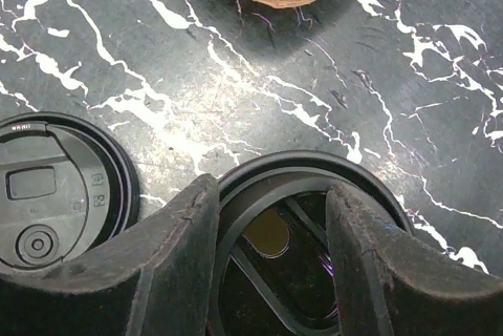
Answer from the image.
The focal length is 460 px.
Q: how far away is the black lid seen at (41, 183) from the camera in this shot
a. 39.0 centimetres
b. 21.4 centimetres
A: b
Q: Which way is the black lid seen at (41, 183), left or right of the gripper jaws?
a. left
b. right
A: a
